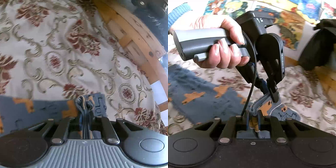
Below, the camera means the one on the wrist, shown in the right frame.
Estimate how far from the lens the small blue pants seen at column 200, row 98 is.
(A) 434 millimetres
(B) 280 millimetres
(B)
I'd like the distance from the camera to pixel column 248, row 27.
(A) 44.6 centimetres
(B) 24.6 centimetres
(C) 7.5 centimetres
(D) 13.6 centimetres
(D)
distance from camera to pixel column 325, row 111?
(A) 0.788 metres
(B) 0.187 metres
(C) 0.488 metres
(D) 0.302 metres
(D)
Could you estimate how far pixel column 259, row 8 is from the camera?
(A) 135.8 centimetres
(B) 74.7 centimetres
(B)
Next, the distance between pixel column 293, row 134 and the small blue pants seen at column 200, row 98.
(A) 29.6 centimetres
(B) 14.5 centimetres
(A)
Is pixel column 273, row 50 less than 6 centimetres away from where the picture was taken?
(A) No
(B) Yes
(A)
